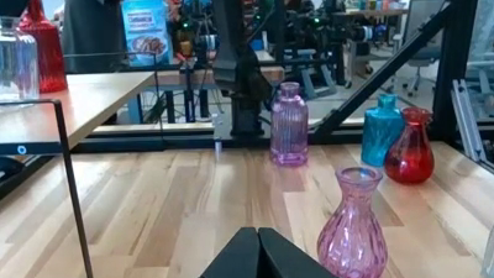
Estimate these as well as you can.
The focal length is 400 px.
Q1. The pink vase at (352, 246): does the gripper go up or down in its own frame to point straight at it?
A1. down

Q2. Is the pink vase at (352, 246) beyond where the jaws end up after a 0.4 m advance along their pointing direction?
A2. nope

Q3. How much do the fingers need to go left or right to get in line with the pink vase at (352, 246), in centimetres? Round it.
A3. 10 right

